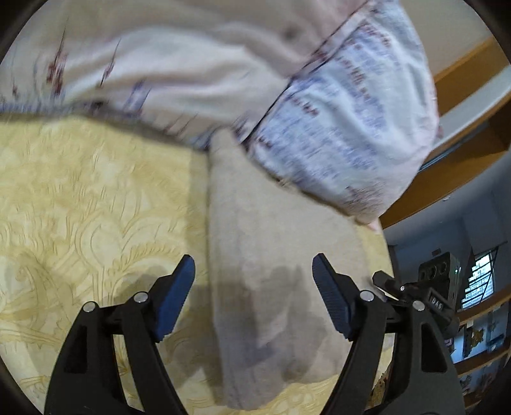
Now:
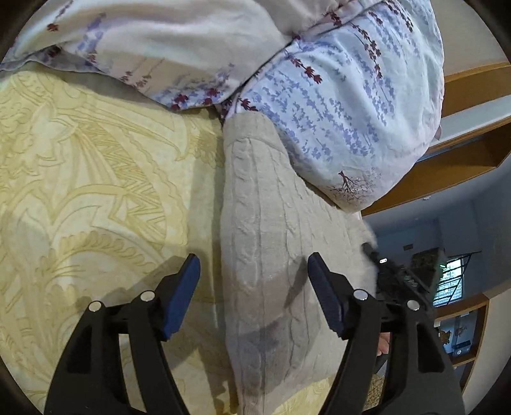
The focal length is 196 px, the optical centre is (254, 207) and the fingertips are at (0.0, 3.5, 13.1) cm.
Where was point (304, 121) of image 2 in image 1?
[310, 148]
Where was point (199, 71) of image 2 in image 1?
[223, 120]
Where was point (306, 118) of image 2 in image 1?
[311, 146]
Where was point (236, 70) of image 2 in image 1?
[250, 115]
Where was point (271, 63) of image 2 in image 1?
[276, 105]
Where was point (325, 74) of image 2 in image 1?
[321, 107]
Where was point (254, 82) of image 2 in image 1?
[265, 123]
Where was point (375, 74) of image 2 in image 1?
[362, 96]
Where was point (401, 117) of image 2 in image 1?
[394, 128]
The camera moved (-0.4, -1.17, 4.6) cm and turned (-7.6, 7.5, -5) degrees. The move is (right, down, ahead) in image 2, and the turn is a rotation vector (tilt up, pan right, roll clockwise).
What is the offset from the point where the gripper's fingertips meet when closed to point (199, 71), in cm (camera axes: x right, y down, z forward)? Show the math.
Match in image 1: (223, 120)
Lens distortion: too large to triangulate
Estimated depth ≈ 11.3 cm
Right of the camera ≈ -4.1 cm
Down from the camera ≈ -10.0 cm
From the fingertips = (right, down, depth) - fingertips = (-4.1, -10.0, 11.3) - (0.0, 3.5, 13.1) = (-4.1, -13.5, -1.8) cm
Between the fingers? no
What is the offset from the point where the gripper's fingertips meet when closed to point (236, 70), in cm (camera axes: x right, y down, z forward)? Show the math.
Match in image 1: (250, 115)
Lens distortion: too large to triangulate
Estimated depth ≈ 13.3 cm
Right of the camera ≈ -1.5 cm
Down from the camera ≈ -11.5 cm
From the fingertips = (right, down, depth) - fingertips = (-1.5, -11.5, 13.3) - (0.0, 3.5, 13.1) = (-1.5, -15.0, 0.2) cm
Between the fingers? no
